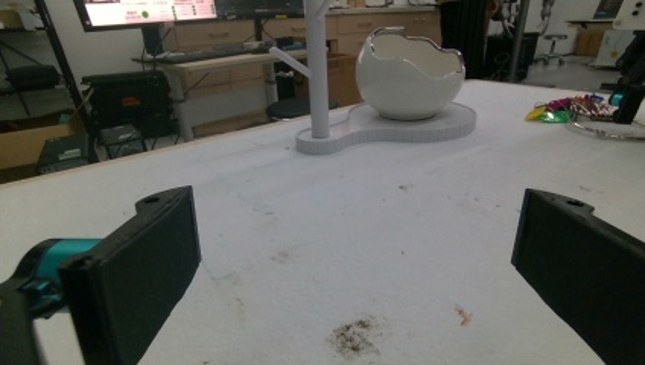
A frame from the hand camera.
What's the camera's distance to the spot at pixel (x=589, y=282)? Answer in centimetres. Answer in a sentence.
Looking through the camera, the spot at pixel (x=589, y=282) is about 6.9 centimeters away.
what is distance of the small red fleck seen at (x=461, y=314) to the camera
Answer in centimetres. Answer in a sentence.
The camera is separated from the small red fleck seen at (x=461, y=314) by 16.6 centimeters.
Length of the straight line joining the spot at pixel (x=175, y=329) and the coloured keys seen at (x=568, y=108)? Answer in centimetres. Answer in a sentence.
Measured point to point, the spot at pixel (x=175, y=329) and the coloured keys seen at (x=568, y=108) are 51.9 centimeters apart.
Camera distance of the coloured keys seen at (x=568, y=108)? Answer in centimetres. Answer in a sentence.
The depth of the coloured keys seen at (x=568, y=108) is 44.0 centimeters.
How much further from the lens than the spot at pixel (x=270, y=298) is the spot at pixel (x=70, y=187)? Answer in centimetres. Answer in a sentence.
With the spot at pixel (x=270, y=298) set to zero depth, the spot at pixel (x=70, y=187) sits at 14.4 centimeters.
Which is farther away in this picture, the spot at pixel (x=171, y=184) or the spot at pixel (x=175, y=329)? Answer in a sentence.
Between the spot at pixel (x=171, y=184) and the spot at pixel (x=175, y=329), the one lying at greater depth is the spot at pixel (x=171, y=184).
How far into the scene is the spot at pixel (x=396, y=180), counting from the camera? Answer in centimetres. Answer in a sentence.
The estimated depth of the spot at pixel (x=396, y=180) from the camera is 30.4 centimeters.
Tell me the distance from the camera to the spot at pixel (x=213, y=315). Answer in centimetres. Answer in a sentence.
Seen from the camera, the spot at pixel (x=213, y=315) lies at a depth of 17.4 centimeters.
